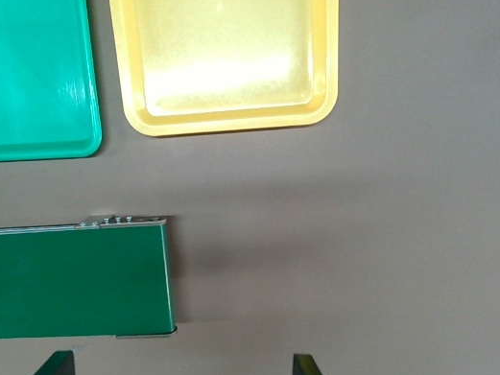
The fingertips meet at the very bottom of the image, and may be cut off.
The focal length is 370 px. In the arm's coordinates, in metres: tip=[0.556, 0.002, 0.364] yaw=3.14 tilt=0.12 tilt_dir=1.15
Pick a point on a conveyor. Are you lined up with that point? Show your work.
Conveyor: pixel (33, 279)
Where the gripper would land: (214, 211)
Error right in the picture ~ -0.237 m
Error up in the picture ~ -0.077 m
Picture right, in the arm's axes = (cos(yaw), sin(yaw)) = (cos(3.14), sin(3.14)) = (-1.000, 0.002)
Picture up, in the arm's axes = (-sin(yaw), cos(yaw)) = (-0.002, -1.000)
Move = error right * picture right + error up * picture up = -0.237 * (-1.000, 0.002) + (-0.077) * (-0.002, -1.000) = (0.237, 0.077) m
Target = tip + move = (0.556, 0.002) + (0.237, 0.077) = (0.793, 0.079) m
Length of the move = sqrt(0.237**2 + 0.077**2) = 0.249 m
Lined up (within 0.02 m)? 0.249 >= 0.02, so no
